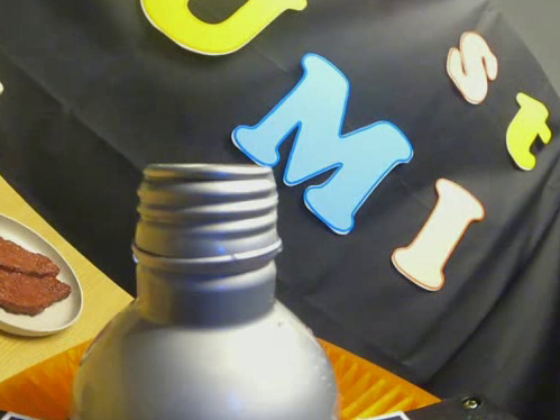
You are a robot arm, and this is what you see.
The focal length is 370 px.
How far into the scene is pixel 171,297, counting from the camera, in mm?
72mm

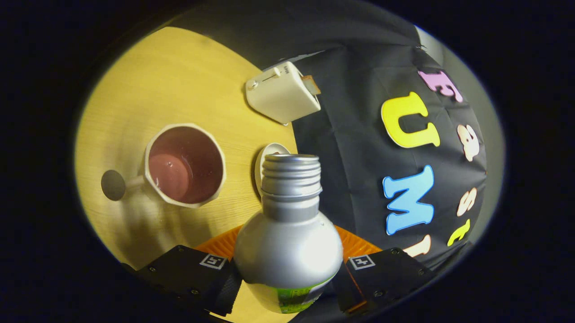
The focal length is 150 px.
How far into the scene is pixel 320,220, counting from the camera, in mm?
83mm

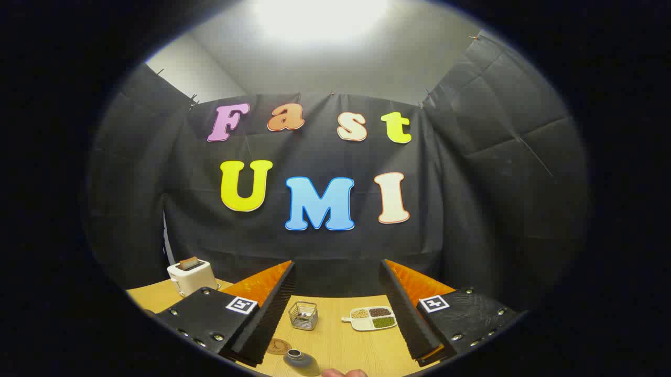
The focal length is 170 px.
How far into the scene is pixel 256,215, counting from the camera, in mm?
786mm

